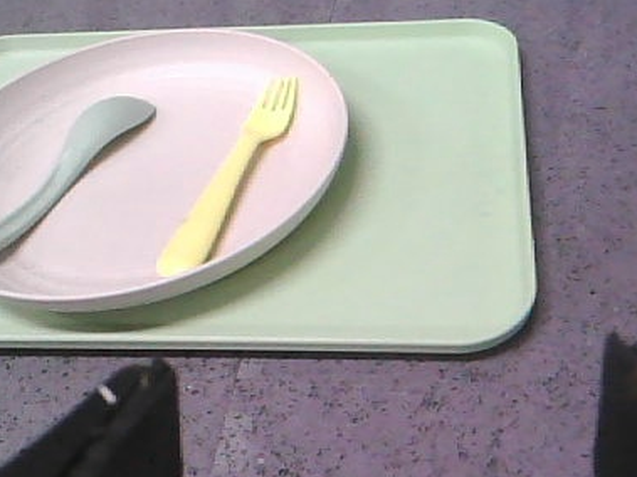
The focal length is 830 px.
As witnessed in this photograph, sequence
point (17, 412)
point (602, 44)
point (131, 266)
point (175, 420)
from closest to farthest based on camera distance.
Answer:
1. point (175, 420)
2. point (17, 412)
3. point (131, 266)
4. point (602, 44)

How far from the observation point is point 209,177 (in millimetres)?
455

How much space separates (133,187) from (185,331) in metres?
0.11

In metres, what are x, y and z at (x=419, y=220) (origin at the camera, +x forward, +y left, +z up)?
(0.410, -0.050, 0.009)

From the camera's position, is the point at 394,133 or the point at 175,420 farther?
the point at 394,133

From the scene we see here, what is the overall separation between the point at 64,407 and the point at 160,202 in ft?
0.41

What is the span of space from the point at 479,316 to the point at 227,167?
17.0 centimetres

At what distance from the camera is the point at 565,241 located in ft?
1.28

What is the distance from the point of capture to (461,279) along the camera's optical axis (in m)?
0.38

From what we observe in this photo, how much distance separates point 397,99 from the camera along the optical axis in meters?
0.49

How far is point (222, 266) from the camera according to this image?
1.216 ft

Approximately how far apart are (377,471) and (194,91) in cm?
28.3

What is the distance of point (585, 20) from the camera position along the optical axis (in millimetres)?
528

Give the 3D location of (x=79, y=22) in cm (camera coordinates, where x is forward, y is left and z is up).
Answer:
(61.8, 17.6, 16.0)

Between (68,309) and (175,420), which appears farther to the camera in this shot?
(68,309)

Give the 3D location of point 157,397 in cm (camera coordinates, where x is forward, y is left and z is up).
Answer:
(10.8, 2.0, -2.0)

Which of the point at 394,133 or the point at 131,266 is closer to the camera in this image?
the point at 131,266

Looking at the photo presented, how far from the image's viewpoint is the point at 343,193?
43.3 centimetres

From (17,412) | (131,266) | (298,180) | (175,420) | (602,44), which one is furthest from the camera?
(602,44)

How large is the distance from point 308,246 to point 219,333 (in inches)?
2.52

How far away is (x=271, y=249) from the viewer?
1.342 feet

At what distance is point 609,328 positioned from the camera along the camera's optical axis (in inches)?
13.76

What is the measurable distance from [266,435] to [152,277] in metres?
0.11
